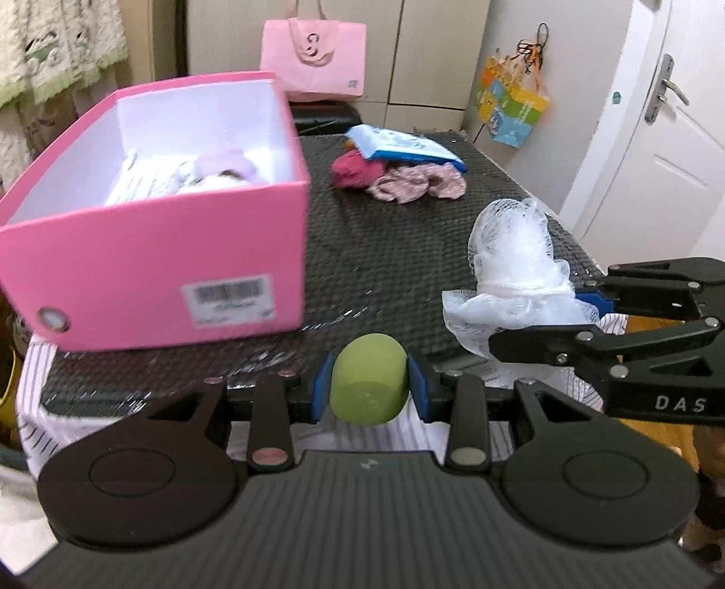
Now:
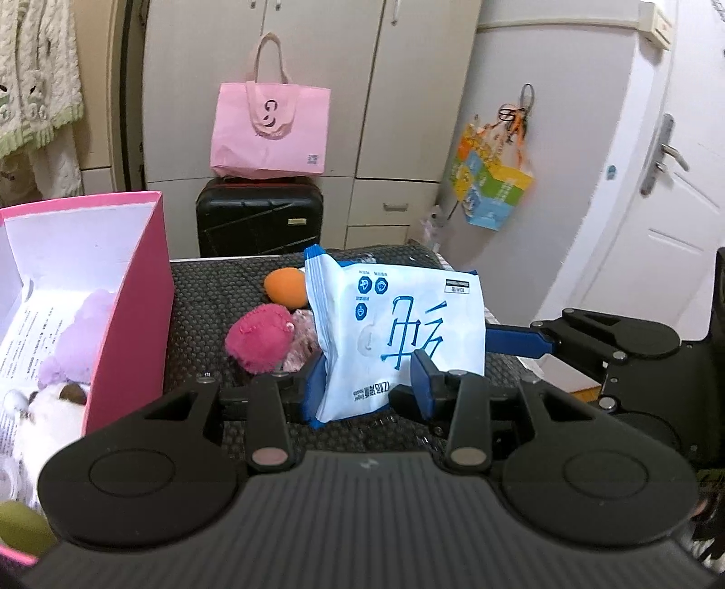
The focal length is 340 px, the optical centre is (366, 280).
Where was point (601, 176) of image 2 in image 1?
[607, 100]
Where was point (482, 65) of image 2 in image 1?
[502, 7]
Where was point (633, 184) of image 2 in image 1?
[637, 111]
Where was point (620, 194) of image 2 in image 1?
[625, 118]
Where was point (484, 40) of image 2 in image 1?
out of view
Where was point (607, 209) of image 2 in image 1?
[614, 129]
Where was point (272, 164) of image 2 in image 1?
[316, 88]
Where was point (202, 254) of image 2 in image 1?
hidden
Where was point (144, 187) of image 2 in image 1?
hidden
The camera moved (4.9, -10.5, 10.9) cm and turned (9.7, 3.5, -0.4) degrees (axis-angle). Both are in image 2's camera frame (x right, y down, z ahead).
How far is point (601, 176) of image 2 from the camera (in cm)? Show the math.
In image 1: (607, 100)
Lens distortion: too large to triangulate
Depth by eye ≈ 57.2 cm
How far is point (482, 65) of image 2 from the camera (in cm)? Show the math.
In image 1: (502, 7)
Lens distortion: too large to triangulate
Depth by eye ≈ 93.5 cm
